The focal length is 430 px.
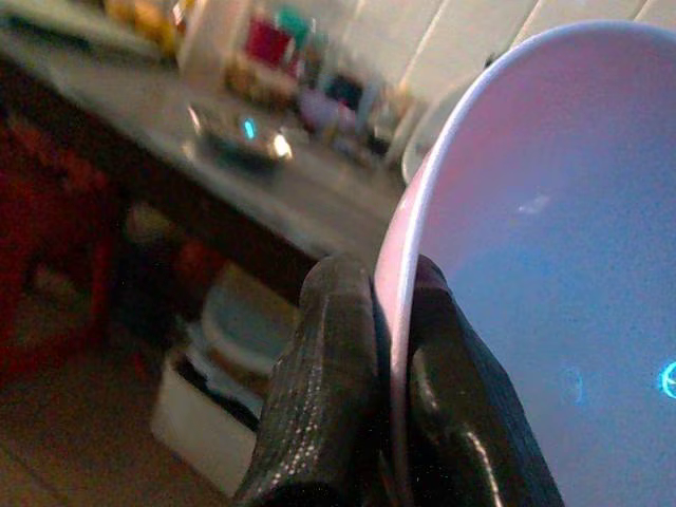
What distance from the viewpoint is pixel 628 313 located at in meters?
0.137

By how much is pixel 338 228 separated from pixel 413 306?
17.40 inches

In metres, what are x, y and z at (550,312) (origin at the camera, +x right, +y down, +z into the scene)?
(0.068, 0.020, 0.135)

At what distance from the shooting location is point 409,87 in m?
1.053

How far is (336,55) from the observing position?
1077mm

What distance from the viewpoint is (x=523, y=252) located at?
13.2 centimetres

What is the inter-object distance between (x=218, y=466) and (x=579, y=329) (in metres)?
0.939

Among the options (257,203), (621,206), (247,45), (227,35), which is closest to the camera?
(621,206)

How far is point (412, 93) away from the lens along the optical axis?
1.054 metres

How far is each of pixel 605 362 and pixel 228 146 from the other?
470 millimetres

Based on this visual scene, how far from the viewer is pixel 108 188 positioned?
0.839m

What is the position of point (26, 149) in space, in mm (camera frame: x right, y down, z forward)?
(-618, -199, 846)

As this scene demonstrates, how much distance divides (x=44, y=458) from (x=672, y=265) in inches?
40.84

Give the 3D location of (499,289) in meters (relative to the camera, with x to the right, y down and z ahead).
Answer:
(0.049, 0.012, 0.129)

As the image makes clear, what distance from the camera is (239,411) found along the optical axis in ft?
2.789

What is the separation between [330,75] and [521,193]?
105.8 cm

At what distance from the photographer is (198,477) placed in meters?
0.902

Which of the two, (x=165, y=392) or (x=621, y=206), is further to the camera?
(x=165, y=392)

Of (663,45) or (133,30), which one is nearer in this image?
(663,45)

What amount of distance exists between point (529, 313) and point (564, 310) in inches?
0.53

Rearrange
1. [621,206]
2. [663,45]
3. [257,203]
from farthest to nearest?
[257,203], [621,206], [663,45]

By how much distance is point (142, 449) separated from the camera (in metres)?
0.901

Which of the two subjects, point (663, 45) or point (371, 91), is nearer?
point (663, 45)
